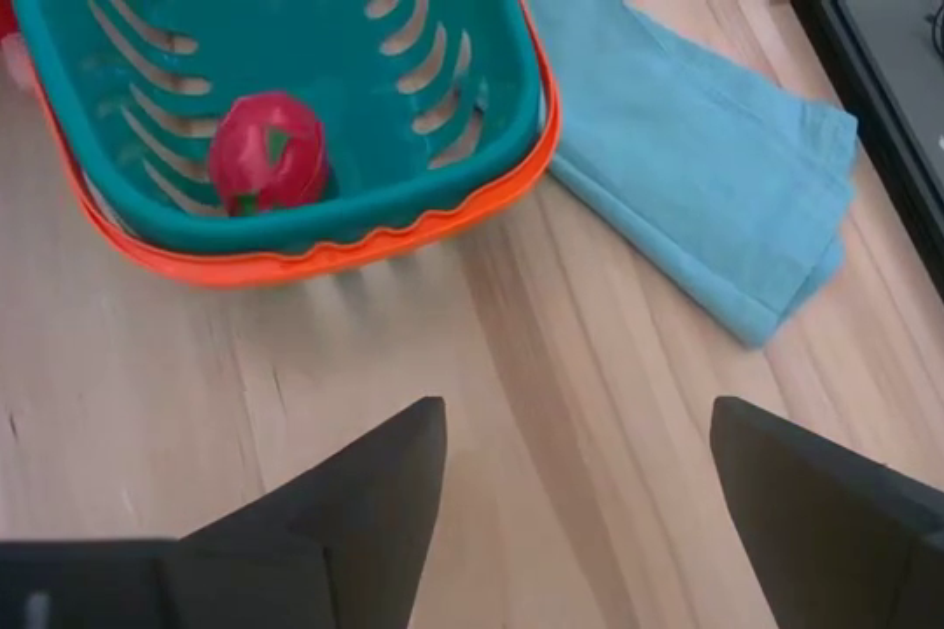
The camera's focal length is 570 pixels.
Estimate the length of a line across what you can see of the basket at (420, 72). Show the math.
Actual size ≈ 16.3 cm
Opposite edges: (58, 143), (555, 143)
Size in pixels = 555 - 58 = 497 px
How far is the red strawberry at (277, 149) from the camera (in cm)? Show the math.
Actual size ≈ 4.6 cm
Opposite edges: (209, 161), (323, 142)
Size in pixels = √((323 - 209)² + (161 - 142)²) = 116 px
Depth = focal length × actual size / size in pixels = 570 × 4.6 / 116 = 22.6 cm
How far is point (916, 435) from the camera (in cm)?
31.7
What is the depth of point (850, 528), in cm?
6.8
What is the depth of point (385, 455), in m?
0.08
